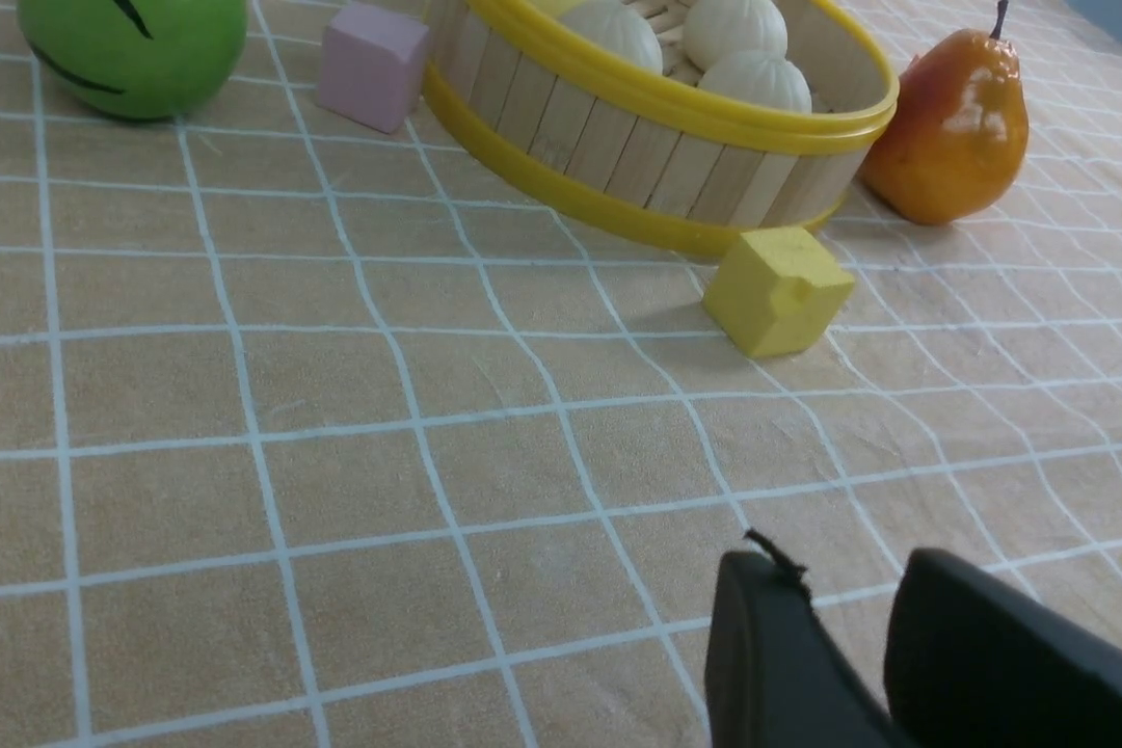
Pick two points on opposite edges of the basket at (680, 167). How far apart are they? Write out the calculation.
Physical span ≈ 18.2 cm
Edge pixels: (445, 127), (884, 127)
Apparent span = 884 − 445 = 439 px
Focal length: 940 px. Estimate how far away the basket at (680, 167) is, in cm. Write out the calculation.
Distance from the camera = focal length × physical span ÷ apparent span = 940 × 18.2 ÷ 439 = 39.0 cm
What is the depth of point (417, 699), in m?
0.220
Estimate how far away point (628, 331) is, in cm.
34.3
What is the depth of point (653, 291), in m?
0.365
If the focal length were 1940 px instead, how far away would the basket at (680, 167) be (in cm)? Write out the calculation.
Distance from the camera = focal length × physical span ÷ apparent span = 1940 × 18.2 ÷ 439 = 80.4 cm
